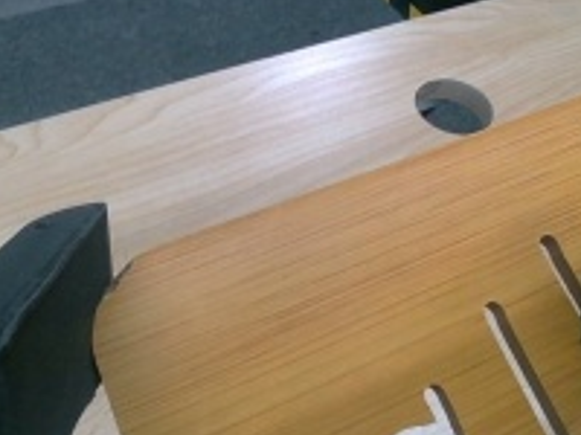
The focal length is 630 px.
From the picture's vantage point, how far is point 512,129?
0.099 m

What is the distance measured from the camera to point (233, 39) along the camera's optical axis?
1.328 metres

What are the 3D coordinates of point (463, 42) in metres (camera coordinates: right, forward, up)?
(0.119, 0.433, 0.122)

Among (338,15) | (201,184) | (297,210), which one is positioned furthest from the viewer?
(338,15)

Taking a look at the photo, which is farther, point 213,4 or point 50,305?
point 213,4

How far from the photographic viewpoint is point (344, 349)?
84mm

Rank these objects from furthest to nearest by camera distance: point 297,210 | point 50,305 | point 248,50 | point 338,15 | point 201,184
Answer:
point 338,15
point 248,50
point 201,184
point 297,210
point 50,305

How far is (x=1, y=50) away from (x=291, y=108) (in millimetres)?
1077

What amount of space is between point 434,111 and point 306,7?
1107 mm

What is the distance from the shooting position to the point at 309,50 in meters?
0.412

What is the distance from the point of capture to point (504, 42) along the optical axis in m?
0.437

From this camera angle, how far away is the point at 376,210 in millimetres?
92

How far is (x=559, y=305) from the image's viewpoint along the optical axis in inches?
3.54

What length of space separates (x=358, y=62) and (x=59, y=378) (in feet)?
1.196

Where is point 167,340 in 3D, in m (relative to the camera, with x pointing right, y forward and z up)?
(-0.016, 0.083, -0.016)

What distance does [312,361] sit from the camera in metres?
0.083

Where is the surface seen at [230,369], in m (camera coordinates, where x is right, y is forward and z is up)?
(-0.008, 0.082, -0.020)

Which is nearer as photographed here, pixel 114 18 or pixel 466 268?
pixel 466 268

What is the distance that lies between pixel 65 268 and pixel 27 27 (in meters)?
1.382

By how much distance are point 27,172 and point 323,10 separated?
119.2 centimetres

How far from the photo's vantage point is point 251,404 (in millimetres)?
81

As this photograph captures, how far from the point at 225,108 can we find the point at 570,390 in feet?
1.023

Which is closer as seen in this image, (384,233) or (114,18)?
(384,233)
